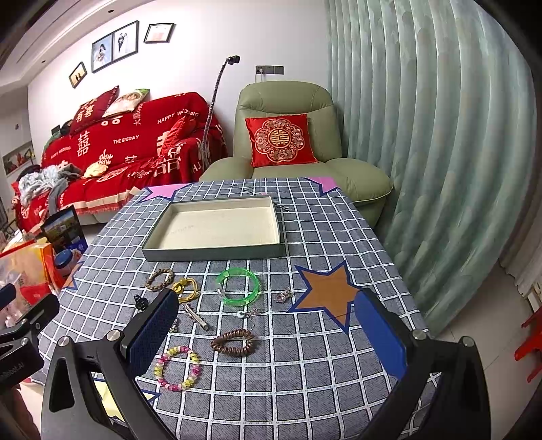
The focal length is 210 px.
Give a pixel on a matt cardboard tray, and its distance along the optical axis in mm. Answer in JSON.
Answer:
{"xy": [216, 252], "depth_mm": 394}

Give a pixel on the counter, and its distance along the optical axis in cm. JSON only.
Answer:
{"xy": [305, 379], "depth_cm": 21.8}

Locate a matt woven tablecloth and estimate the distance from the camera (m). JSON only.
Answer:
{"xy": [305, 355], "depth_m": 0.247}

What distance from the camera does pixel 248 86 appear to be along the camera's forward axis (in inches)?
51.43

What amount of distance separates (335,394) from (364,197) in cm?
89.4

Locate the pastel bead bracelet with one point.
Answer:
(177, 368)

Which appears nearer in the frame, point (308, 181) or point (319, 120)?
point (308, 181)

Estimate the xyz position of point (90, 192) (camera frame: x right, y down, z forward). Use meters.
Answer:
(-1.320, -0.293, 1.147)

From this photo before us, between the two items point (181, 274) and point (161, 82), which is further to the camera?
point (161, 82)

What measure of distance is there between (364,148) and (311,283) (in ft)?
4.044

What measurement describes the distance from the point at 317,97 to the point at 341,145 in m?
0.413

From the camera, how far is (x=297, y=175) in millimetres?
1070

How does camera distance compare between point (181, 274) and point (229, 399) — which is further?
point (181, 274)

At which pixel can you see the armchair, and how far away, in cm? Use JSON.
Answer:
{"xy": [291, 102], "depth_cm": 128.7}

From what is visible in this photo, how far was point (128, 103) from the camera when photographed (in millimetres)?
1335

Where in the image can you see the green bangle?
[236,286]

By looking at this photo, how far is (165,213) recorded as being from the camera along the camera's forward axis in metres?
0.516

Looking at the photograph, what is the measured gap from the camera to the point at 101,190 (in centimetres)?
114.1

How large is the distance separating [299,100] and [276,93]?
17.9cm

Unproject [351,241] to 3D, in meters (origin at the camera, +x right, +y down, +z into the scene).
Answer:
(0.201, 0.023, 0.456)

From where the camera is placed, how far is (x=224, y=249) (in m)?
0.391

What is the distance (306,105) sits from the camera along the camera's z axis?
1.298 m

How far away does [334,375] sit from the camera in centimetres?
21.9
